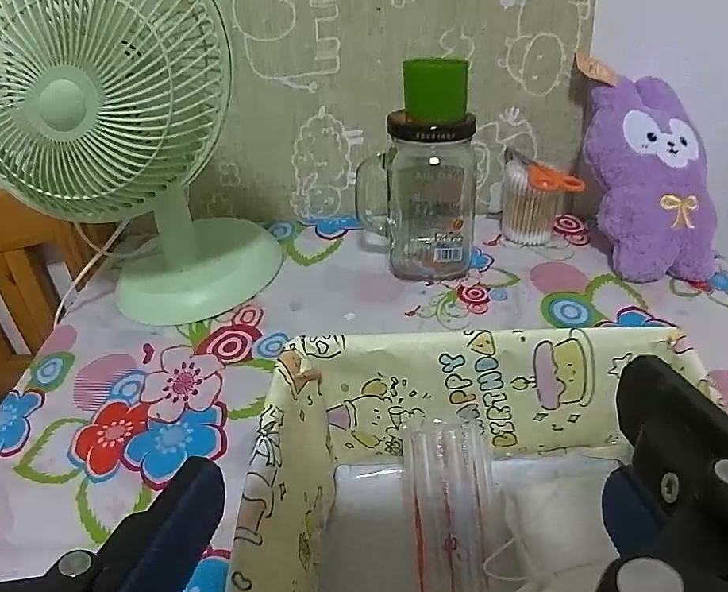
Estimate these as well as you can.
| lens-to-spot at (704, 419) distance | 7 cm |
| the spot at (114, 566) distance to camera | 7 cm |
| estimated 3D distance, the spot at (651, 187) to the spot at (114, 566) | 46 cm |
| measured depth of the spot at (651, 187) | 38 cm |
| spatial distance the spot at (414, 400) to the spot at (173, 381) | 20 cm |
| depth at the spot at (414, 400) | 23 cm |
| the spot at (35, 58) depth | 23 cm |
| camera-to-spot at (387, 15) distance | 42 cm |
